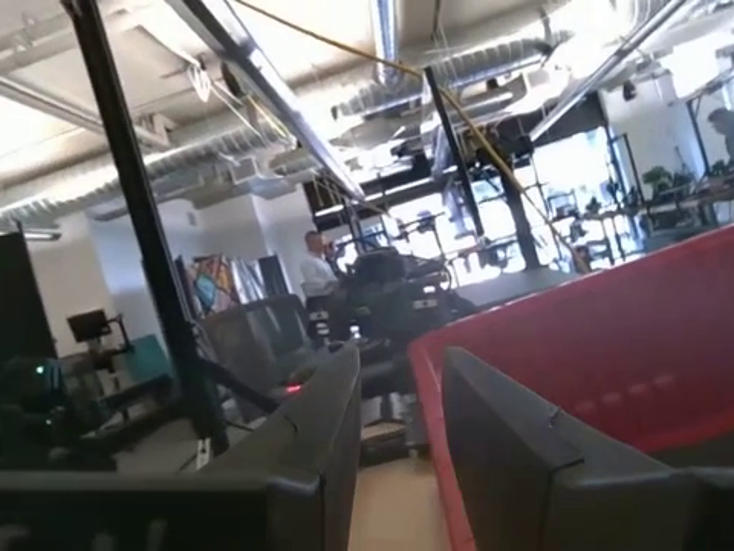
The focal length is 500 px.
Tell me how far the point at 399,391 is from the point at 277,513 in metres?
0.748

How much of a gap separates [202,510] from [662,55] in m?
5.745

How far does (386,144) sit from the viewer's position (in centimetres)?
511.8

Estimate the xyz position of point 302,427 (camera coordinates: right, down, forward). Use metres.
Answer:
(-0.009, 0.021, 0.069)

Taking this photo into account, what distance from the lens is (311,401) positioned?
0.256 feet

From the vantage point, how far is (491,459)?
0.253 ft

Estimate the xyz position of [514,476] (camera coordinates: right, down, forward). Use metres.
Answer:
(0.021, 0.028, 0.069)

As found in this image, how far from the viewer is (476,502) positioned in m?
0.084

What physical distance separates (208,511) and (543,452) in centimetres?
4.4

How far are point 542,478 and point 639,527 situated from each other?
1.8cm

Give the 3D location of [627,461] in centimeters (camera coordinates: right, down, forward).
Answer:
(3.2, 2.3, 6.1)

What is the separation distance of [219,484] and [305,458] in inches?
1.06

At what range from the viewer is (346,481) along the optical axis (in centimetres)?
7.6

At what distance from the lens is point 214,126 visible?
479.3cm

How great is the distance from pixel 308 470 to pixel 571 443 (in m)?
0.035

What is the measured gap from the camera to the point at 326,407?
76 mm

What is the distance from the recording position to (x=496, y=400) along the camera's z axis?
0.079 meters

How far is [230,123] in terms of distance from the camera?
4804mm
